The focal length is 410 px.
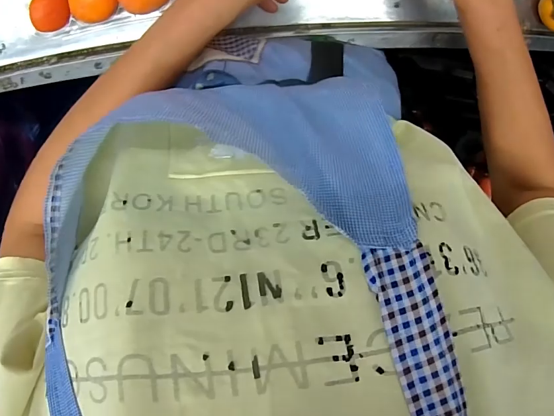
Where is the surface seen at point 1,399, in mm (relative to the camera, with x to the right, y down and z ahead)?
(-135, 100, 152)

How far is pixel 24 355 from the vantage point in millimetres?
163

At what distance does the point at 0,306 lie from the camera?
207 mm

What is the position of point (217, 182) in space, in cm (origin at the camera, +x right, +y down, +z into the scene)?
(-2.8, -1.2, 19.2)

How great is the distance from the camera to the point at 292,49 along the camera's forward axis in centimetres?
31.8

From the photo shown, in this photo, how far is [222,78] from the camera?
0.964 feet

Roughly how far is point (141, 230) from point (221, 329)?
0.05m

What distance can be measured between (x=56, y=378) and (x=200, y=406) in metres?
0.07

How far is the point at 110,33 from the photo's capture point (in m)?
0.37

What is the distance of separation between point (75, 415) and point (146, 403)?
41 mm

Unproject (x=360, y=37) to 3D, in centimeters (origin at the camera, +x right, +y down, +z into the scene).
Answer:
(8.5, -16.8, 37.6)

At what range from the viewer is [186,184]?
191 millimetres

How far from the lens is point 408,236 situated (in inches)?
6.47

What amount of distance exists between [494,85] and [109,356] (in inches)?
12.75

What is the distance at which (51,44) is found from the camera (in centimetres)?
36.6

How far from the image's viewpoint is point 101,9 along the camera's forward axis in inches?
12.67
